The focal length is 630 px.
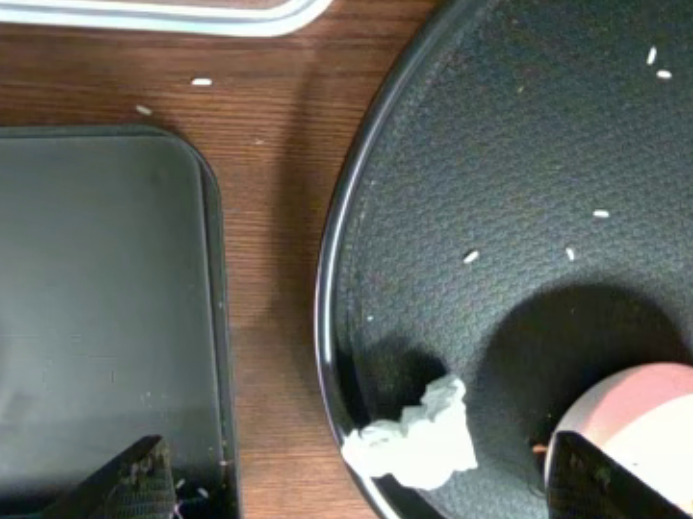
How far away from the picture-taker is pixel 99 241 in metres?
0.245

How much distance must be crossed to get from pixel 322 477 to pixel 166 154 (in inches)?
6.43

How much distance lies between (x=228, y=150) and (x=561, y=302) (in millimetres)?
157

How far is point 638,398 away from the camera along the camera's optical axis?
0.260 metres

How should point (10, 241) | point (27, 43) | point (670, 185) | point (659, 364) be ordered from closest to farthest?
1. point (27, 43)
2. point (10, 241)
3. point (670, 185)
4. point (659, 364)

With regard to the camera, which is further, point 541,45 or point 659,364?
point 659,364

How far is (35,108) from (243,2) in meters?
0.085

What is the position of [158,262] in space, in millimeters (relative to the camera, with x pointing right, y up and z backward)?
(-74, -1, -251)

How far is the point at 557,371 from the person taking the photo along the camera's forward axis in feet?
0.940

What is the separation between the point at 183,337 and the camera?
262mm

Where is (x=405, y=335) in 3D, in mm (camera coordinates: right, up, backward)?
(26, -33, -272)

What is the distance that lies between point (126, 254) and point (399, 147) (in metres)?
0.115

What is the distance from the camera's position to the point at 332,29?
23.0 cm

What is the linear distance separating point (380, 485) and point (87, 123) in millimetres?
191

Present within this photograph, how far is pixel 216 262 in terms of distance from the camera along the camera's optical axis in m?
0.252

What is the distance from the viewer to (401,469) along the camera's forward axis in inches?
10.40

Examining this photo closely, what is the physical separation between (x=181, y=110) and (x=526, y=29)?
13.3 cm

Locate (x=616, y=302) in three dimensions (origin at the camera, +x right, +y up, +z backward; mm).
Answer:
(122, -19, -278)

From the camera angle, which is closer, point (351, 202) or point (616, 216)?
point (351, 202)

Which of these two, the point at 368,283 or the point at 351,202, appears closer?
the point at 351,202

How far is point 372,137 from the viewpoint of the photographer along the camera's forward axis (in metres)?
0.223

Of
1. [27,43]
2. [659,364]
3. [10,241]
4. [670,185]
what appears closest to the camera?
[27,43]

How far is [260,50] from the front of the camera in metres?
0.230
